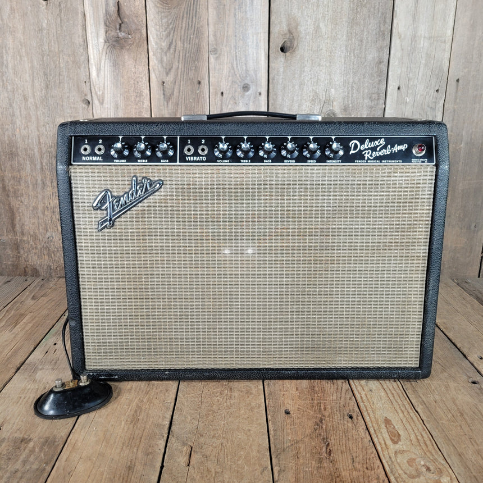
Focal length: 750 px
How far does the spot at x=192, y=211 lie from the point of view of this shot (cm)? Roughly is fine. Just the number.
122

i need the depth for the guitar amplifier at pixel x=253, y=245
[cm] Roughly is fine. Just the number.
123

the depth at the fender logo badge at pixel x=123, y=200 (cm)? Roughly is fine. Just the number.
121

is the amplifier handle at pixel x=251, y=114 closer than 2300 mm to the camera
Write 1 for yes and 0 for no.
1

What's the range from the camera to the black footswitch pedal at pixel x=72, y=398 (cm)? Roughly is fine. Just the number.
121

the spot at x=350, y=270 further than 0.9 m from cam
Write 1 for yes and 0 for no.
1

